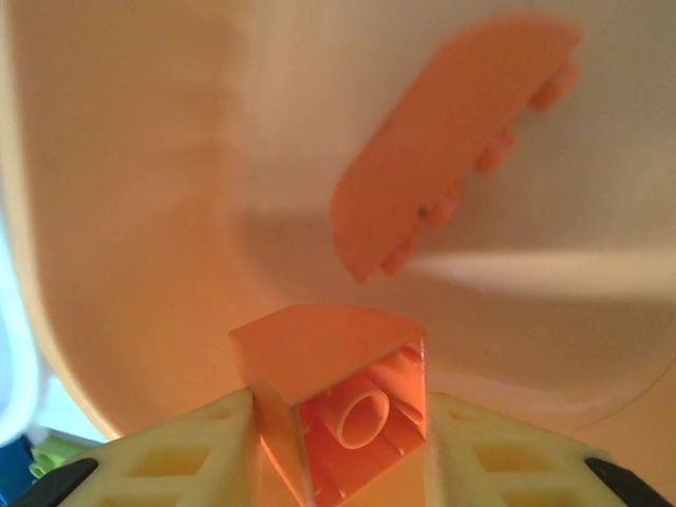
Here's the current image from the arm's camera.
With the orange brick @ column 327, row 354 as zero, what's the depth of point column 277, row 270 in inches? Answer in JSON. -> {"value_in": 2.3}
camera distance: point column 282, row 406 less than point column 488, row 34? Answer in JSON. -> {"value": true}
Estimate the camera's range to point column 373, row 250. I need it in inches. Answer in JSON. -> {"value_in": 5.0}
How far is point column 488, row 34 from point column 282, row 406 in inches? Answer in JSON. -> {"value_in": 3.8}
what is distance of point column 586, row 201 to the camera
I need it in inches. Answer in JSON. -> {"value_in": 4.2}
Camera-to-point column 574, row 182 range in inches? Answer in JSON. -> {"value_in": 4.2}
